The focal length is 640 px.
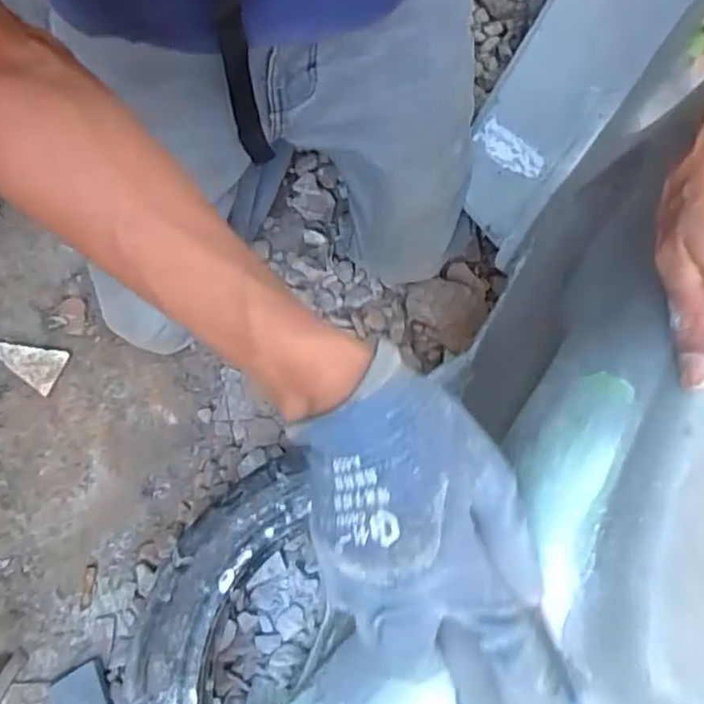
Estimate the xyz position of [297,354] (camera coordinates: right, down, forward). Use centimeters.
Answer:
(-2.7, 0.1, 31.7)

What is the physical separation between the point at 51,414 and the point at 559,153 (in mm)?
688

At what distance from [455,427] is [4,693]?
629mm

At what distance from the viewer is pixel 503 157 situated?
0.741 metres

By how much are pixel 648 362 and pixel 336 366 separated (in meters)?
0.157

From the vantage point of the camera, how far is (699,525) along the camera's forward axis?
0.299 meters

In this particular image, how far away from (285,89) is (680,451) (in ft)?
1.429

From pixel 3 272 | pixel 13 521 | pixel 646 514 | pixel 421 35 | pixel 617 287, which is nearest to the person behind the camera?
pixel 646 514

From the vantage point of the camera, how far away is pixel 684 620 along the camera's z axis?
294 millimetres

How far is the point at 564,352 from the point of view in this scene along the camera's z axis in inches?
15.63

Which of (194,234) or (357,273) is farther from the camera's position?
(357,273)

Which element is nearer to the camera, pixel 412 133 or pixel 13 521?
pixel 412 133

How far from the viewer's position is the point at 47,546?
73.6 centimetres

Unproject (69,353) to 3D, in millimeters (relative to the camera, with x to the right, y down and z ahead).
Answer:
(-358, 1, 800)

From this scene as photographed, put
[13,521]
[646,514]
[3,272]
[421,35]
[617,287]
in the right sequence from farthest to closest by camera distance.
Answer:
1. [3,272]
2. [13,521]
3. [421,35]
4. [617,287]
5. [646,514]

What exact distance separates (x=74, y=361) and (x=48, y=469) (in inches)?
5.31

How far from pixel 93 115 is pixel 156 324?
1.480 ft

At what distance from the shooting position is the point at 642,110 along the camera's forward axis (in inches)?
28.62

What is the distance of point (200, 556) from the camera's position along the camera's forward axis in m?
0.604

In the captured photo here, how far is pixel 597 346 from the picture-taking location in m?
0.362

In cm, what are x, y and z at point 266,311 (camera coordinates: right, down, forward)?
(-4.3, -2.1, 31.7)

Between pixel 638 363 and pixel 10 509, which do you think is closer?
pixel 638 363

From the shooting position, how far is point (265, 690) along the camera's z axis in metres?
0.673
